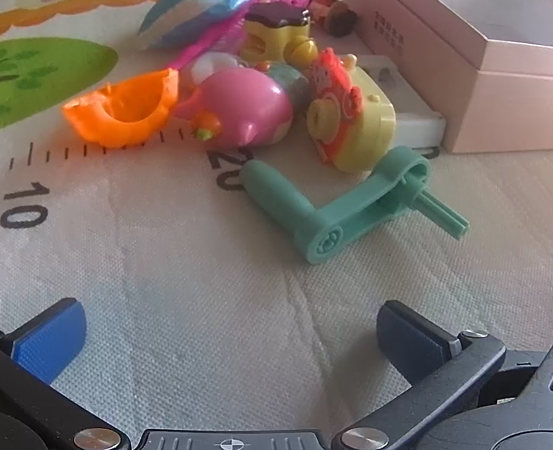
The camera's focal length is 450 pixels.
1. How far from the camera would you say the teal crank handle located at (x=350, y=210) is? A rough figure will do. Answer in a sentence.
In this image, the depth of the teal crank handle located at (x=350, y=210) is roughly 169 millimeters.
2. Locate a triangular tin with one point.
This image doesn't seem to have a triangular tin in it.
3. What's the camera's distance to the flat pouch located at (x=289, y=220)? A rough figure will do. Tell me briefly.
I can't see the flat pouch here.
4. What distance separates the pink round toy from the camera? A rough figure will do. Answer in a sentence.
The camera is separated from the pink round toy by 201 millimeters.
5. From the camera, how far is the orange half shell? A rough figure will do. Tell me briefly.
The orange half shell sits 214 millimeters from the camera.
